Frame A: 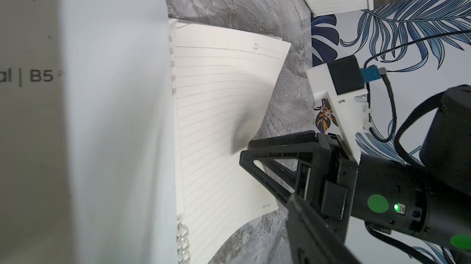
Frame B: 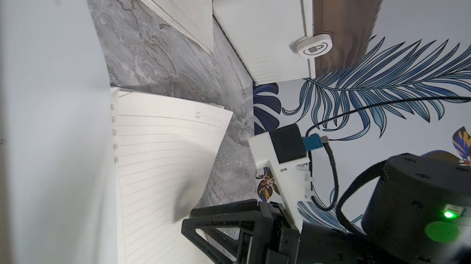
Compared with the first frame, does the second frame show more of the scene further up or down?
up
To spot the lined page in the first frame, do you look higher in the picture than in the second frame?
yes
